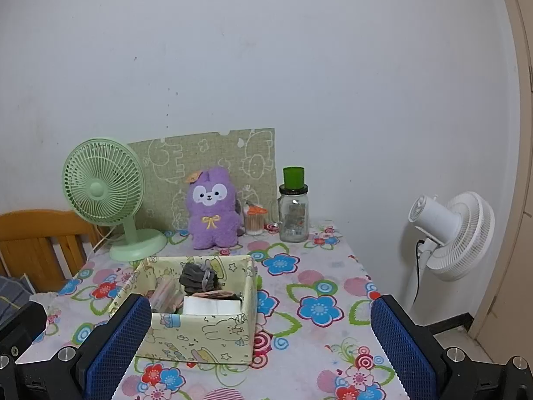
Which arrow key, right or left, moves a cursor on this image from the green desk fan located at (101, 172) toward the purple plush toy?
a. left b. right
b.

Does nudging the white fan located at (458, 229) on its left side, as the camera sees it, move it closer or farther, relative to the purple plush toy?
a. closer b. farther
b.

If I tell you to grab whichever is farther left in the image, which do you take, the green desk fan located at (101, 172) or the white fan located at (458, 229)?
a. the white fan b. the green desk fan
b.

